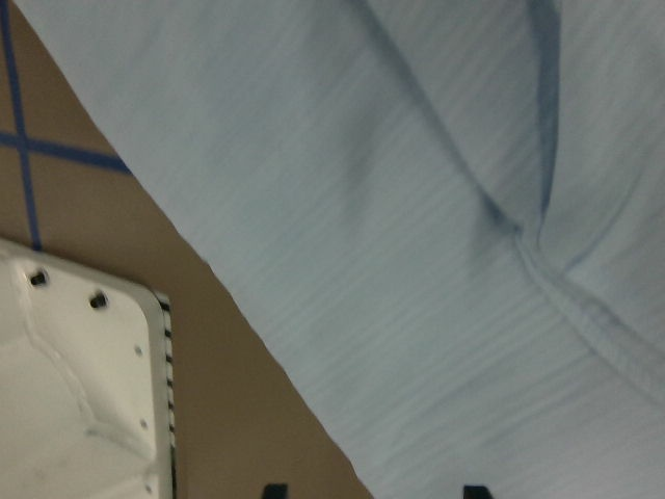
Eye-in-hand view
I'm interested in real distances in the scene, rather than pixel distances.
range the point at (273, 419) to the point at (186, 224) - 138 mm.
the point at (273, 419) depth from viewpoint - 314 mm.
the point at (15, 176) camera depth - 355 mm.
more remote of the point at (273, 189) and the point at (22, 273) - The point at (22, 273).
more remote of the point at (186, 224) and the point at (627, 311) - The point at (186, 224).
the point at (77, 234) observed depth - 345 mm.
